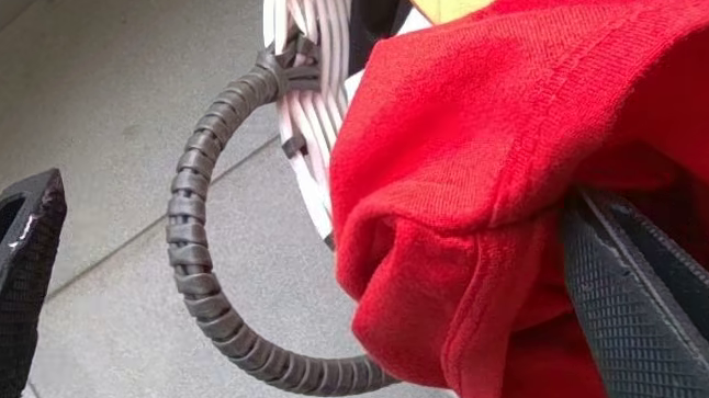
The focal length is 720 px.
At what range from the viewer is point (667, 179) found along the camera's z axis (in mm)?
149

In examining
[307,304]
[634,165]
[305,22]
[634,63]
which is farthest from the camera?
[307,304]

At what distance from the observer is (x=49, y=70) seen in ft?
2.151

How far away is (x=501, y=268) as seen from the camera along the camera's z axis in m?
0.134

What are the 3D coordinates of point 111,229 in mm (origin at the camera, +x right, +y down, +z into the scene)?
(-235, 29, 664)

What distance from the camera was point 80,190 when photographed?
2.208 ft

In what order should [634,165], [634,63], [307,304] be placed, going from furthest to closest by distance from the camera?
[307,304] → [634,165] → [634,63]

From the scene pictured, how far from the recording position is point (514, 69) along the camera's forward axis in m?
0.131

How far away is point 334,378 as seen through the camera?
0.784 feet

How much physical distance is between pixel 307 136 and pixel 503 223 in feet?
0.499

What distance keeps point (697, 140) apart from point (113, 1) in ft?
1.978

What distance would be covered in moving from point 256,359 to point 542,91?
0.438 feet

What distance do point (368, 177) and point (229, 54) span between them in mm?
499

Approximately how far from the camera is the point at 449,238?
136 millimetres

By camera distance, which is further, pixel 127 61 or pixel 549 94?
pixel 127 61

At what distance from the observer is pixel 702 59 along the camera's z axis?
0.432 feet

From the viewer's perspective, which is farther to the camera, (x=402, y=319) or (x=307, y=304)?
(x=307, y=304)

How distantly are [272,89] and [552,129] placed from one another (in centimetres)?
15.6

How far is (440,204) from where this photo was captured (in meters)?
0.135

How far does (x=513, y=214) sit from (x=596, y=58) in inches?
1.10

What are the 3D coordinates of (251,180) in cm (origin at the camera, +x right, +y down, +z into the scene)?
(-9.5, -1.7, 64.3)

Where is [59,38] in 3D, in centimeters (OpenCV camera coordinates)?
(-28.2, -15.5, 65.4)

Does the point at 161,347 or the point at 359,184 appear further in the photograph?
the point at 161,347
